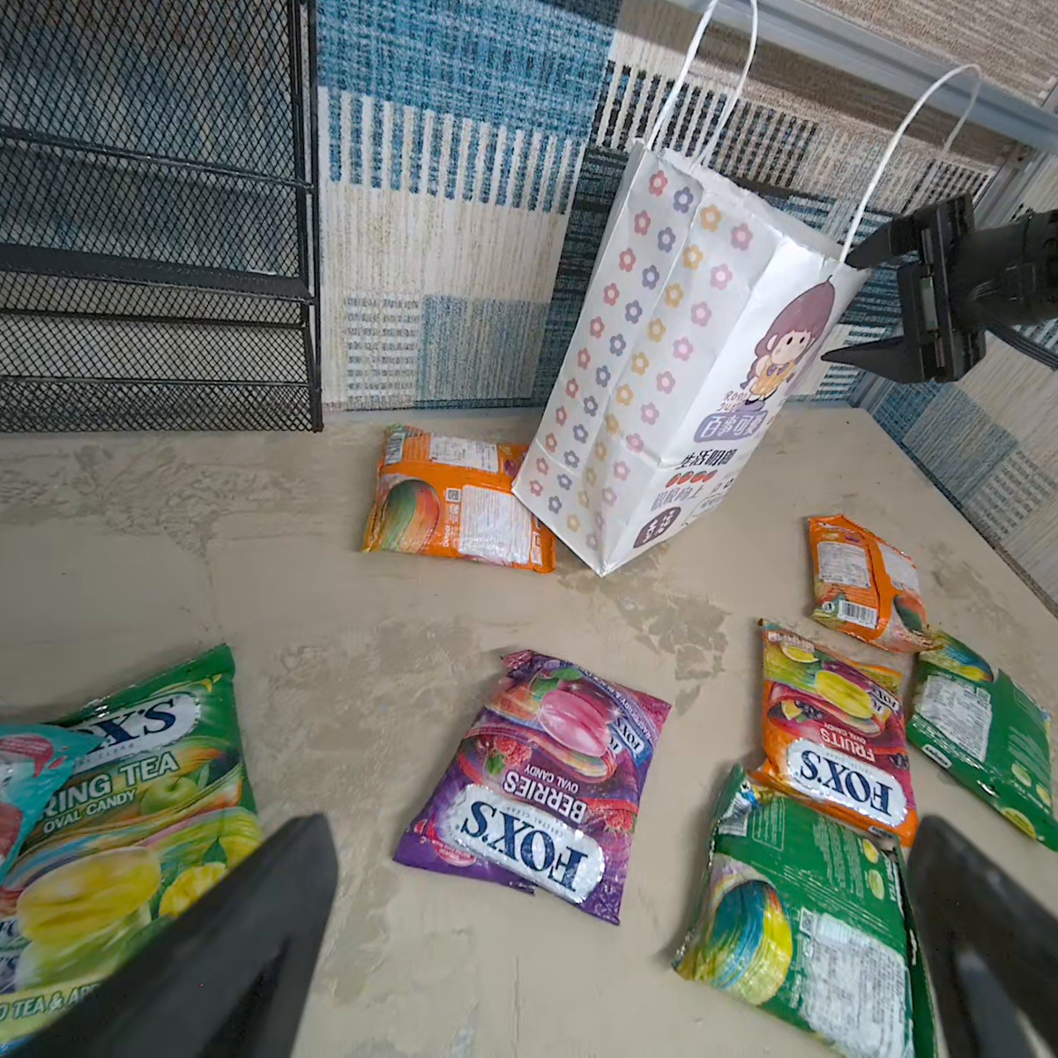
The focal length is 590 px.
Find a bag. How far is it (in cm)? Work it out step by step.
Position in the image: (445, 509)
Edges: (458, 557), (472, 440)
Apparent size = √((472 − 458)² + (557 − 440)²) = 118 px
Actual size ≈ 10.3 cm
Distance = focal length × actual size / apparent size = 590 × 10.3 / 118 = 51.5 cm
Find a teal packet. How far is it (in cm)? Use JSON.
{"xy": [979, 729], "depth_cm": 50.9}
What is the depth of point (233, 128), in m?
0.412
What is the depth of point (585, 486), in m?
0.468
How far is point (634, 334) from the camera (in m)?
0.397
